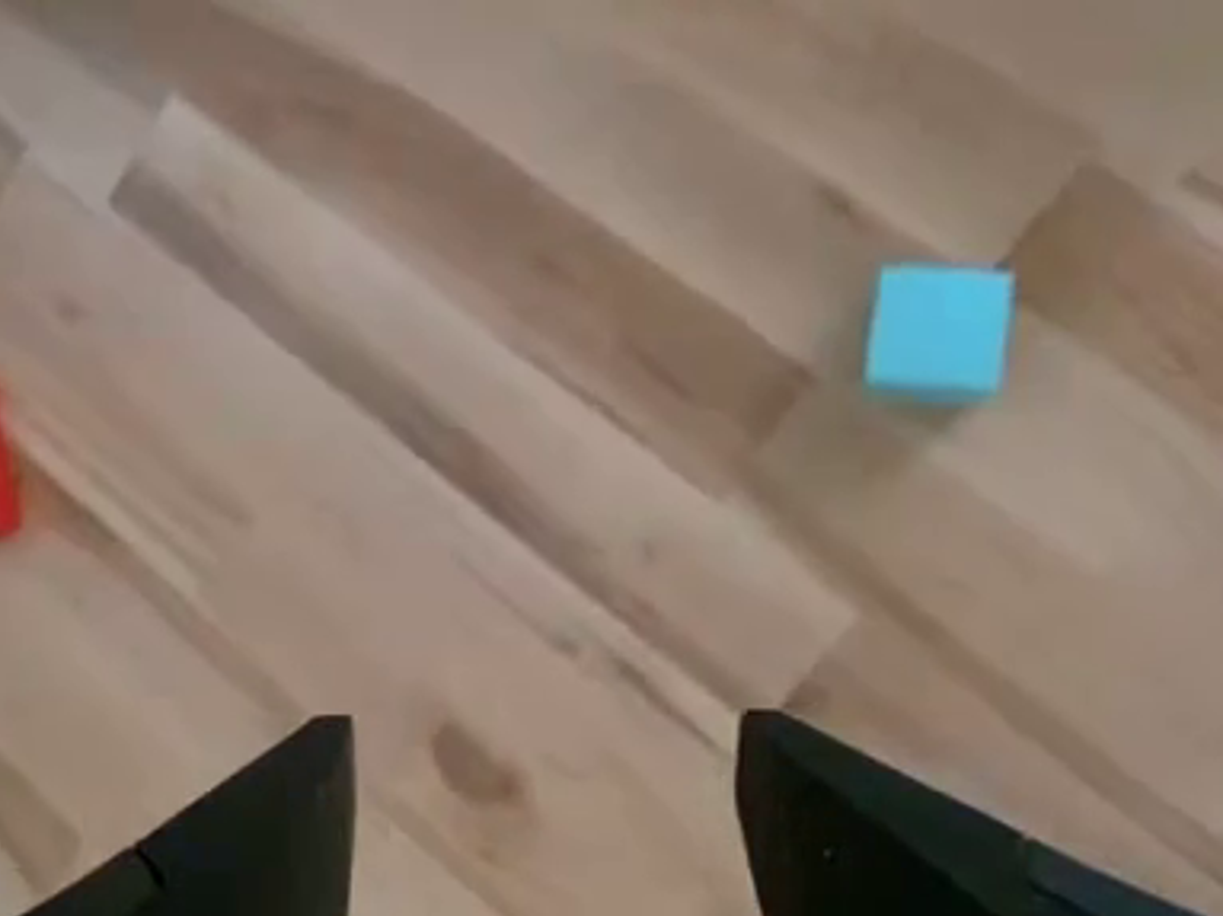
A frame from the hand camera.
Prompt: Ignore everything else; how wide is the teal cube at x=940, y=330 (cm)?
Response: 3.1 centimeters

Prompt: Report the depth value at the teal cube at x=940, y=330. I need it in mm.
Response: 250 millimeters

